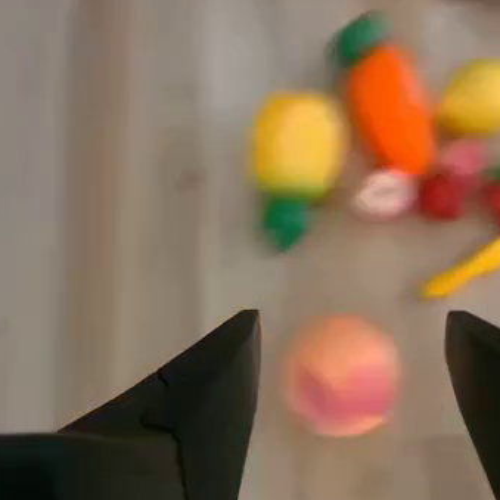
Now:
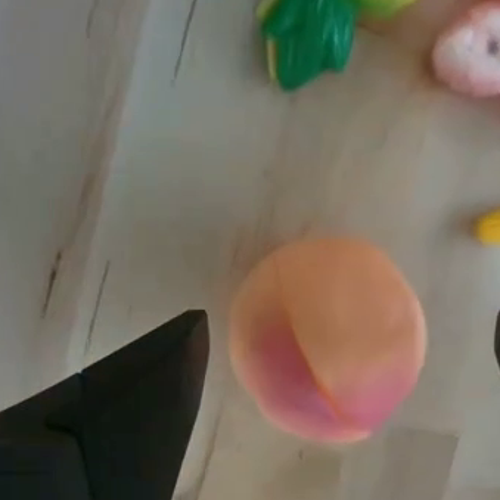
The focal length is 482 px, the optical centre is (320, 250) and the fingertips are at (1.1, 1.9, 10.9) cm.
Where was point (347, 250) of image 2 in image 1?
[335, 320]
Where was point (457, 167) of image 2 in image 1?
[399, 260]
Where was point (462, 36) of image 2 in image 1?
[365, 192]
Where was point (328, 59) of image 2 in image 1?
[296, 230]
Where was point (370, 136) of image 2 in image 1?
[338, 261]
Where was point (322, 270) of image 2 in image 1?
[323, 333]
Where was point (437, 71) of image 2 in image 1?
[357, 215]
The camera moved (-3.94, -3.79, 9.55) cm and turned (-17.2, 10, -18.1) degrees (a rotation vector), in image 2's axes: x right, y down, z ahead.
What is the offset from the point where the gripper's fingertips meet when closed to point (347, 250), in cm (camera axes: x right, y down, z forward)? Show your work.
In image 1: (335, 320)
Lens distortion: small
Without the rotation = (335, 320) rotated by (17.2, -10, 18.1) degrees = (251, 164)
Parallax in x = 251 - 347 = -96 px
Pixels from centre = 251 - 320 = -69 px
Depth = (focal length · move right - pixels from centre · move ahead) / parallax = (482 · (-3.94) - (-69) · 9.55) / (-96) = (-1899.08 - (-658.95)) / (-96) = -1240.13 / (-96) = 12.9 cm
Right of the camera = (x - centre x) · depth / focal length = (347 - 320) · 12.9 / 482 = 0.7 cm
Down from the camera = (y - centre y) · depth / focal length = (250 - 250) · 12.9 / 482 = 0.0 cm
Offset = (right, down, depth) - fingertips = (0.7, 0.0, 12.9) - (1.1, 1.9, 10.9) = (-0.4, -1.9, 2.0) cm
If I closed now, would that point be between the fingertips? no
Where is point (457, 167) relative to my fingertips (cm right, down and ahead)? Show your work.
In image 1: (399, 260)
Lens distortion: small
Without the rotation = (399, 260) rotated by (17.2, -10, 18.1) degrees = (332, 126)
Parallax in x = 332 - 457 = -125 px
Pixels from centre = 332 - 320 = 12 px
Depth = (focal length · move right - pixels from centre · move ahead) / parallax = (482 · (-3.94) - 12 · 9.55) / (-125) = (-1899.08 - 114.6) / (-125) = -2013.68 / (-125) = 16.1 cm
Right of the camera = (x - centre x) · depth / focal length = (457 - 320) · 16.1 / 482 = 4.6 cm
Down from the camera = (y - centre y) · depth / focal length = (167 - 250) · 16.1 / 482 = -2.8 cm
Offset = (right, down, depth) - fingertips = (4.6, -2.8, 16.1) - (1.1, 1.9, 10.9) = (3.5, -4.7, 5.2) cm
If I closed now, would that point be between the fingertips? no
